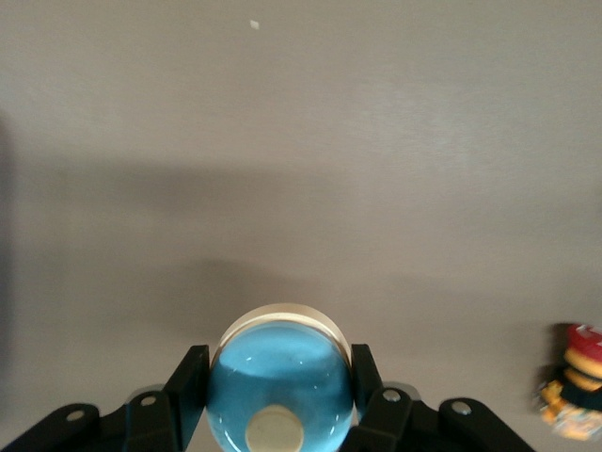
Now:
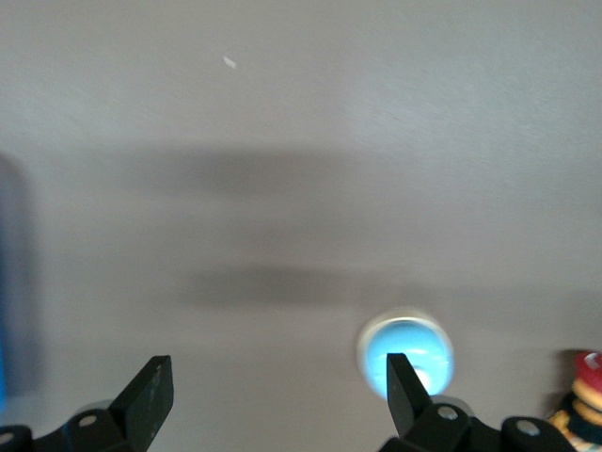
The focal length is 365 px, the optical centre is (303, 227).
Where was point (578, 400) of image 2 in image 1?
[571, 369]
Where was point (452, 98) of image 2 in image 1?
[469, 77]
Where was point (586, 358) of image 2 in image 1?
[577, 329]
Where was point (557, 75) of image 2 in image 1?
[561, 63]
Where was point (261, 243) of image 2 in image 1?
[274, 212]
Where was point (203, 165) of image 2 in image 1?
[218, 128]
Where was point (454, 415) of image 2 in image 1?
on the gripper
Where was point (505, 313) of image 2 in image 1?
[506, 287]
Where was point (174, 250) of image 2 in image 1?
[178, 217]
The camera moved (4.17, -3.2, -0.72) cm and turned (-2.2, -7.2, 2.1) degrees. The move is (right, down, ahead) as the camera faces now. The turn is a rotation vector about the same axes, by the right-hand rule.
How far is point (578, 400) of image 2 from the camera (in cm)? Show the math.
Same point in image 1: (571, 369)
Lens distortion: small
Corrected for the turn = (571, 369) rotated by (2.2, 7.2, -2.1) degrees = (650, 356)
Parallax in x = 650 - 578 = 72 px
Pixels from centre = 650 - 303 = 347 px
Depth = (focal length * move right - pixels from centre * move ahead) / parallax = (365 * 4.17 - 347 * (-0.72)) / 72 = (1522.05 - (-249.84)) / 72 = 1771.89 / 72 = 24.6 cm
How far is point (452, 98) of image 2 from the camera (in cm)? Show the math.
Same point in image 1: (469, 77)
Lens distortion: small
Corrected for the turn = (469, 77) rotated by (2.2, 7.2, -2.1) degrees = (525, 42)
Parallax in x = 525 - 452 = 73 px
Pixels from centre = 525 - 303 = 222 px
Depth = (focal length * move right - pixels from centre * move ahead) / parallax = (365 * 4.17 - 222 * (-0.72)) / 73 = (1522.05 - (-159.84)) / 73 = 1681.89 / 73 = 23.0 cm
